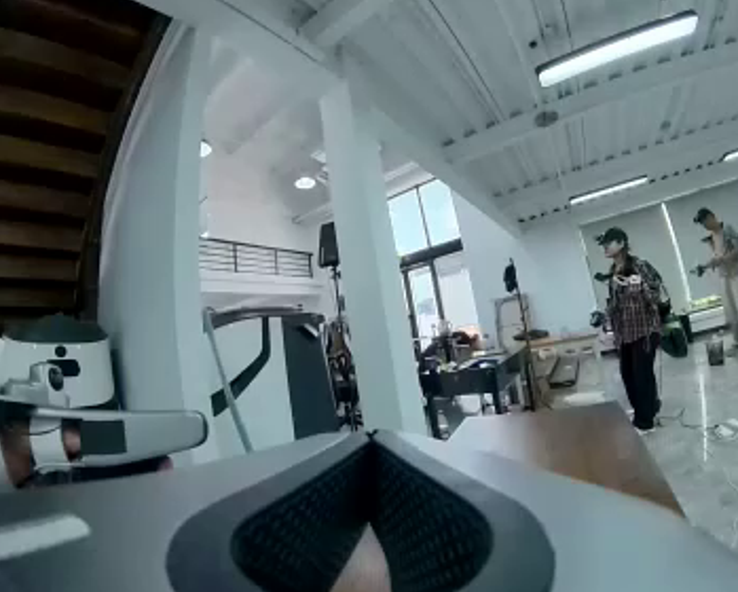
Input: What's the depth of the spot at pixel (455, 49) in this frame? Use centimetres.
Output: It's 178 centimetres away.
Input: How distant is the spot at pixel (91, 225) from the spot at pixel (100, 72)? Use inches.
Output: Close to 37 inches.
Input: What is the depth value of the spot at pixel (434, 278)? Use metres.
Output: Roughly 6.43 metres from the viewpoint.
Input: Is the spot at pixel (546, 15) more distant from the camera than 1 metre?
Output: yes
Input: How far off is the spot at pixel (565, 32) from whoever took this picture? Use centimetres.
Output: Somewhere near 155 centimetres.
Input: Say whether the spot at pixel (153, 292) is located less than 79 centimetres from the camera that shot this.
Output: no
